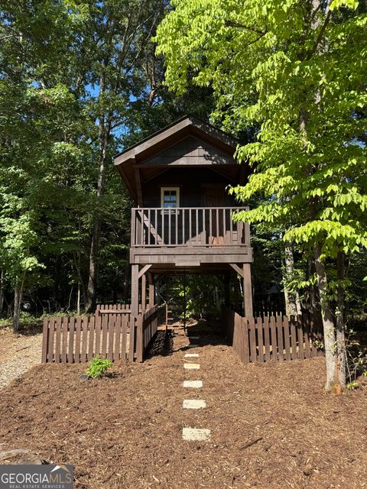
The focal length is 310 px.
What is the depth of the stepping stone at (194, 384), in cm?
608.8
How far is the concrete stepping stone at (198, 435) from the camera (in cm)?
399.0
